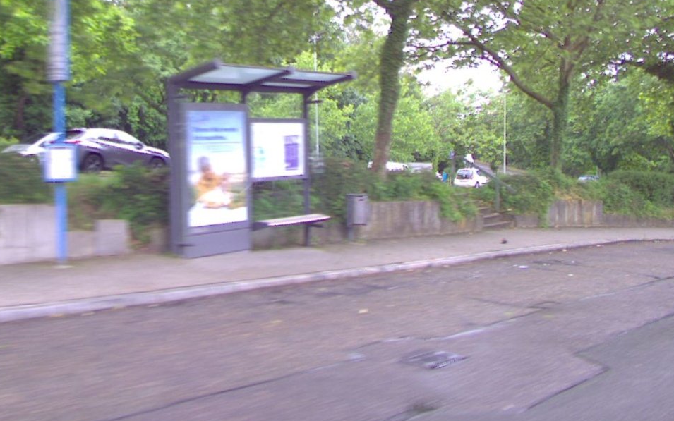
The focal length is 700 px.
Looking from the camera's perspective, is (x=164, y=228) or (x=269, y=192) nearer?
(x=164, y=228)

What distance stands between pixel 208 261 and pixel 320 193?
436cm

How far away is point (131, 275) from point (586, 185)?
56.1 ft

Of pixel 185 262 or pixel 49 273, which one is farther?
pixel 185 262

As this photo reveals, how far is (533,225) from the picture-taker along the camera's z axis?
1981 cm

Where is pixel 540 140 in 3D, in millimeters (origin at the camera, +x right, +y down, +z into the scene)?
(22509, -7664, 83279)

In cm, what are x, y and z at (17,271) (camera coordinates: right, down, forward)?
(-391, 74, 819)

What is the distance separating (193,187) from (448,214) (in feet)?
25.7

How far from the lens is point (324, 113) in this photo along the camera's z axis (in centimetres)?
6289

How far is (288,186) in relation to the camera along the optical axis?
45.1 ft

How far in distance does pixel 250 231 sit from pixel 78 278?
12.2 feet

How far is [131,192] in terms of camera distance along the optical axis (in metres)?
11.0

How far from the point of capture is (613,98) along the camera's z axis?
7019 cm

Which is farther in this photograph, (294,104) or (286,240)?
(294,104)

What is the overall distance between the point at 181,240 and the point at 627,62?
26.3m

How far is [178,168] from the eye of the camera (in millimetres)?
10372

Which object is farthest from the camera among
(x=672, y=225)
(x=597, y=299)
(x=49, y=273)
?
(x=672, y=225)

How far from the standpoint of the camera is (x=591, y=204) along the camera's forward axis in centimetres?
2218

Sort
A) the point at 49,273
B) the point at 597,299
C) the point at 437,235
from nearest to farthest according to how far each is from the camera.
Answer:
the point at 49,273, the point at 597,299, the point at 437,235

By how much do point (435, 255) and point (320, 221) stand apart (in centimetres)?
204

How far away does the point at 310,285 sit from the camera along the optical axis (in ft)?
31.6

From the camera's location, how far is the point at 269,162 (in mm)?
11904

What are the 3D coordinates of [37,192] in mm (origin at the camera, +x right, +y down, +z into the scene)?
(-4137, -228, 9191)
